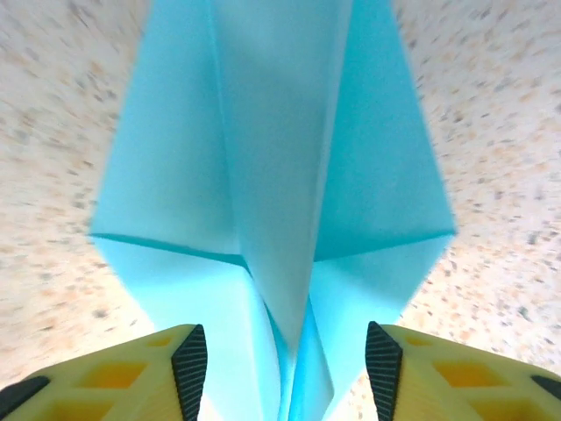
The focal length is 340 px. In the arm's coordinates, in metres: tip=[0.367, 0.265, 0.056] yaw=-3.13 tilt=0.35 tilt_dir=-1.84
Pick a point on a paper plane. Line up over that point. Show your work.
Paper plane: at (263, 175)
Where the gripper would land: (276, 292)
Gap right in the picture ≈ -0.004 m
Gap up in the picture ≈ 0.044 m
Picture right, in the arm's axes = (cos(yaw), sin(yaw)) = (cos(-3.13), sin(-3.13)) = (-1.000, -0.012)
Picture up, in the arm's axes = (-sin(yaw), cos(yaw)) = (0.012, -1.000)
Move = gap right × picture right + gap up × picture up = -0.004 × (-1.000, -0.012) + 0.044 × (0.012, -1.000) = (0.005, -0.044) m
Target = tip + move = (0.367, 0.265) + (0.005, -0.044) = (0.372, 0.221) m
Length of the move = √(0.005² + (-0.044)²) = 0.044 m
Lined up before the move (within 0.02 m)? 0.044 ≥ 0.02, so no
